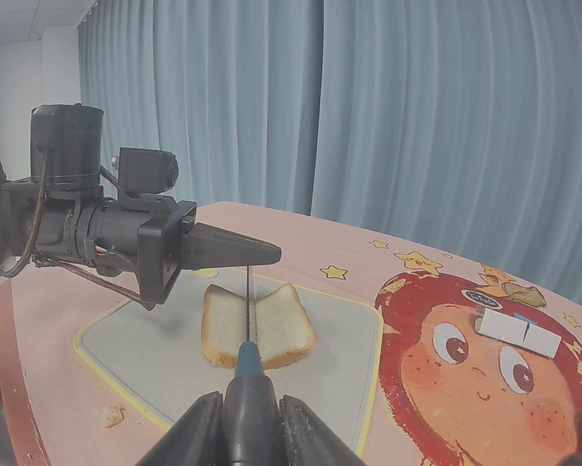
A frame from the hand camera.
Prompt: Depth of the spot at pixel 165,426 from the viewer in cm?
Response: Approximately 10.0cm.

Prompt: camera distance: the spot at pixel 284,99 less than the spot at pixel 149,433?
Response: No.

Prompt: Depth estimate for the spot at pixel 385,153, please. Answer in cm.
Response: Approximately 89.6cm.

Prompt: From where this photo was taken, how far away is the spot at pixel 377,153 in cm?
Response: Approximately 89.1cm.

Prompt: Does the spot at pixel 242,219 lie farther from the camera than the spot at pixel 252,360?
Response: Yes.

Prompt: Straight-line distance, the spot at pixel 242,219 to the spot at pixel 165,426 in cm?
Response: Approximately 43.7cm.

